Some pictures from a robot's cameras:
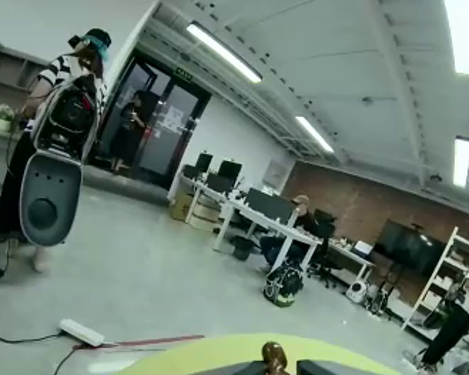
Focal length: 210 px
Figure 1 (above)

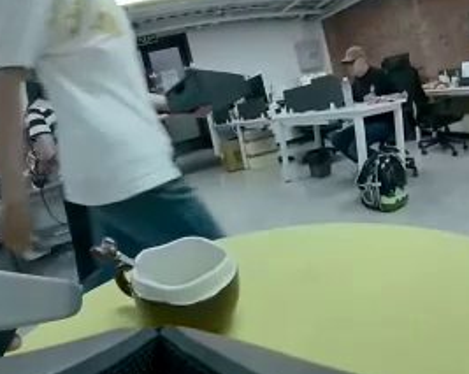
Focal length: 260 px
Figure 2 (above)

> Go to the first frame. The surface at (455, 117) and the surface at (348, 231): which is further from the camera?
The surface at (348, 231)
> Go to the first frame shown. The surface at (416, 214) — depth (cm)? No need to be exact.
314cm
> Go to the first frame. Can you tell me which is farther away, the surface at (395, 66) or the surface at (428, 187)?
The surface at (428, 187)
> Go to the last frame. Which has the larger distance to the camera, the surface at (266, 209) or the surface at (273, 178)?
The surface at (273, 178)
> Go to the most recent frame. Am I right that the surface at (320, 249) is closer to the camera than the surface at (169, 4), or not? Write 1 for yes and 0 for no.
1
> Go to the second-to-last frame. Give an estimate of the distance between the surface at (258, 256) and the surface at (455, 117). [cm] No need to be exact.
334cm
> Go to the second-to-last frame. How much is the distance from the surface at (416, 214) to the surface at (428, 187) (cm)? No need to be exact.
59cm
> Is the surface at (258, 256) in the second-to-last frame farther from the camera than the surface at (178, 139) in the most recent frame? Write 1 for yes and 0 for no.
0
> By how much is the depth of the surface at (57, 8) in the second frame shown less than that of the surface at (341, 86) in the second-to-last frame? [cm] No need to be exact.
237cm
